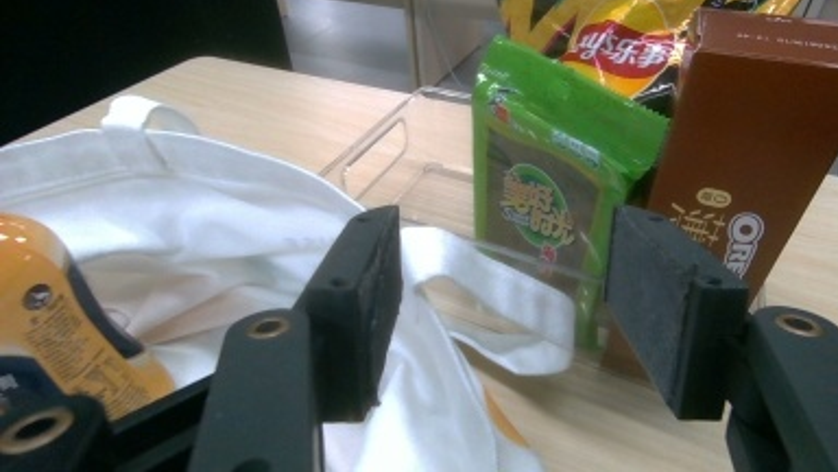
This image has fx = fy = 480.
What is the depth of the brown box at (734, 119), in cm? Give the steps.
True span ≈ 5.9 cm
Edges: (678, 86), (827, 174)
Span in pixels = sqrt((827 - 678)^2 + (174 - 86)^2) = 173 px
Depth = focal length * true span / span in pixels = 480 * 5.9 / 173 = 16.4 cm
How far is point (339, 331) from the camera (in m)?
0.068
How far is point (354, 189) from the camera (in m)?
0.415
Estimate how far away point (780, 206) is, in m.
0.174
